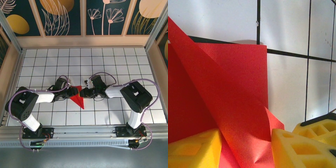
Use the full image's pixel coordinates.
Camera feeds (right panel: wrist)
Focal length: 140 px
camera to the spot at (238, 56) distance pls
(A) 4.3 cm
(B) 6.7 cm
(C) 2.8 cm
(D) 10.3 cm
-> D
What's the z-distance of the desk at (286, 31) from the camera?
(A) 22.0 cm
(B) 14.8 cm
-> B
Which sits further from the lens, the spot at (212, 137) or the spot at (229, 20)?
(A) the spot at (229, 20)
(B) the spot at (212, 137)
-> A
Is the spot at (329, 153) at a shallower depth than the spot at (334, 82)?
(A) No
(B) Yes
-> B
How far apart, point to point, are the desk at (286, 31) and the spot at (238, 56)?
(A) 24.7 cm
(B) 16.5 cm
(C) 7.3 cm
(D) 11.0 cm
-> C
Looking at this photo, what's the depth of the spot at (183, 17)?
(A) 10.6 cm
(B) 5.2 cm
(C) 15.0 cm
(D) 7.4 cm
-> D
